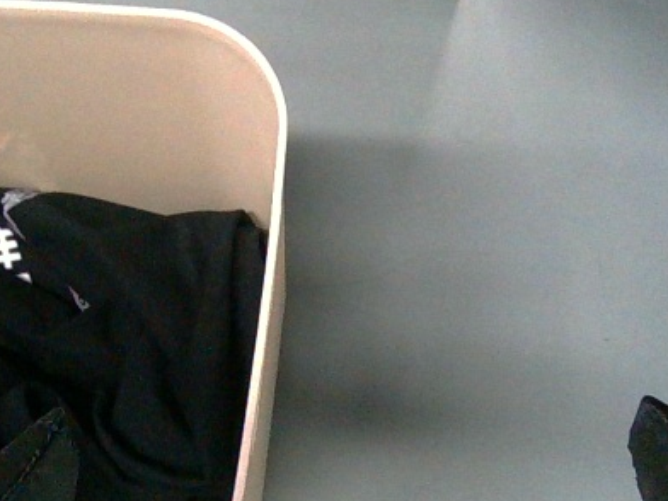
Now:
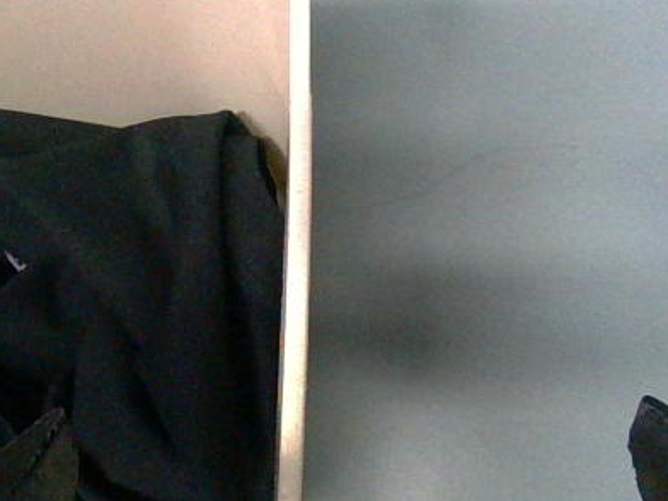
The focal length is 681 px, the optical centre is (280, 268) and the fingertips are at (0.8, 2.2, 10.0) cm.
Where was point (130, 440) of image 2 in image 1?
[157, 424]
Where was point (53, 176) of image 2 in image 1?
[118, 244]
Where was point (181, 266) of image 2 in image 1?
[201, 307]
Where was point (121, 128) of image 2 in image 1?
[167, 216]
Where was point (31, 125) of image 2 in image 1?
[107, 209]
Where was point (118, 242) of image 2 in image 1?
[158, 291]
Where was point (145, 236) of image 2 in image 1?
[178, 287]
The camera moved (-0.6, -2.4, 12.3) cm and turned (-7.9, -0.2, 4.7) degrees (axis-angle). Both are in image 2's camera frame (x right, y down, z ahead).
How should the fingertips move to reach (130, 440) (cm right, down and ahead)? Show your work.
Match in image 1: (157, 424)
Lens distortion: small
Corrected for the turn = (157, 424) rotated by (7.9, 0.2, -4.7) degrees = (171, 337)
Parallax in y = 337 - 440 = -103 px
Pixels from centre = 337 - 268 = 69 px
Depth = (focal length · move down - pixels from centre · move ahead) / parallax = (681 · (-2.4) - 69 · 12.3) / (-103) = (-1634.4 - 848.7) / (-103) = -2483.1 / (-103) = 24.1 cm
Right of the camera = (x - centre x) · depth / focal length = (130 - 280) · 24.1 / 681 = -5.3 cm
Down from the camera = (y - centre y) · depth / focal length = (440 - 268) · 24.1 / 681 = 6.1 cm
Offset = (right, down, depth) - fingertips = (-5.3, 6.1, 24.1) - (0.8, 2.2, 10.0) = (-6.1, 3.9, 14.1) cm
Is that point where the fingertips would close? no
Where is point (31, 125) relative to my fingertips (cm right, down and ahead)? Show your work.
Match in image 1: (107, 209)
Lens distortion: small
Corrected for the turn = (107, 209) rotated by (7.9, 0.2, -4.7) degrees = (98, 128)
Parallax in x = 98 - 31 = 67 px
Pixels from centre = 98 - 280 = -182 px
Depth = (focal length · move right - pixels from centre · move ahead) / parallax = (681 · (-0.6) - (-182) · 12.3) / 67 = (-408.6 - (-2238.6)) / 67 = 1830 / 67 = 27.3 cm
Right of the camera = (x - centre x) · depth / focal length = (31 - 280) · 27.3 / 681 = -10.0 cm
Down from the camera = (y - centre y) · depth / focal length = (125 - 268) · 27.3 / 681 = -5.7 cm
Offset = (right, down, depth) - fingertips = (-10.0, -5.7, 27.3) - (0.8, 2.2, 10.0) = (-10.8, -7.9, 17.3) cm
Is that point where the fingertips would close? no
